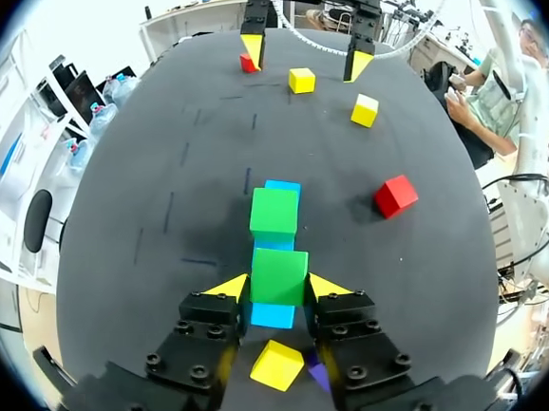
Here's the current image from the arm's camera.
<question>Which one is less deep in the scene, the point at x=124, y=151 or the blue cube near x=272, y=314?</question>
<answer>In the comparison between the point at x=124, y=151 and the blue cube near x=272, y=314, the closer to the camera is the blue cube near x=272, y=314.</answer>
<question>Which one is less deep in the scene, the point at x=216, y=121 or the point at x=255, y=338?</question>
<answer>In the comparison between the point at x=216, y=121 and the point at x=255, y=338, the closer to the camera is the point at x=255, y=338.</answer>
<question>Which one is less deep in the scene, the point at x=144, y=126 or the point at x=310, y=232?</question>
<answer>In the comparison between the point at x=144, y=126 and the point at x=310, y=232, the closer to the camera is the point at x=310, y=232.</answer>
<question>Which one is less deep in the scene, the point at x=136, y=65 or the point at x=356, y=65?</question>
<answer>In the comparison between the point at x=136, y=65 and the point at x=356, y=65, the closer to the camera is the point at x=356, y=65.</answer>
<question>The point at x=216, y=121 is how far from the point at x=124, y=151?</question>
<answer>A straight line from the point at x=124, y=151 to the point at x=216, y=121 would be 6.0 inches long.</answer>
